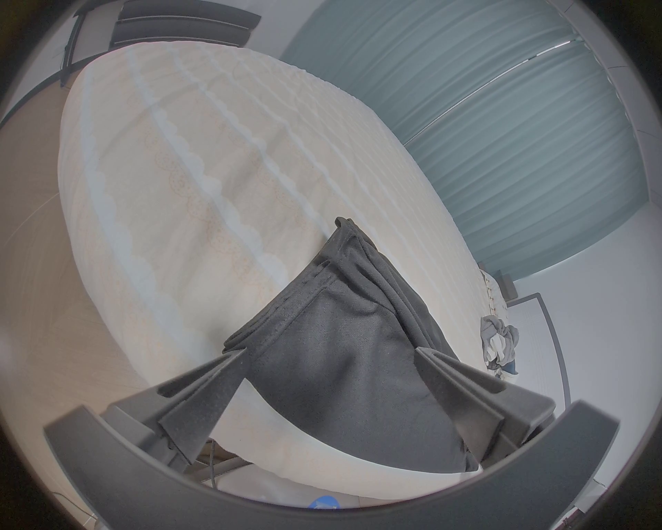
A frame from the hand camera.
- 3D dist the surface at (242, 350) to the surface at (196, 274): 5.7 centimetres
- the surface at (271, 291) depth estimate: 12.8 centimetres
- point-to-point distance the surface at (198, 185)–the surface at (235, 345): 12.0 centimetres
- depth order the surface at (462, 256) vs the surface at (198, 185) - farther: the surface at (462, 256)
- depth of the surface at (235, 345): 9.3 centimetres
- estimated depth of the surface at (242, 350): 8.4 centimetres
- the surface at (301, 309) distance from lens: 12.9 centimetres
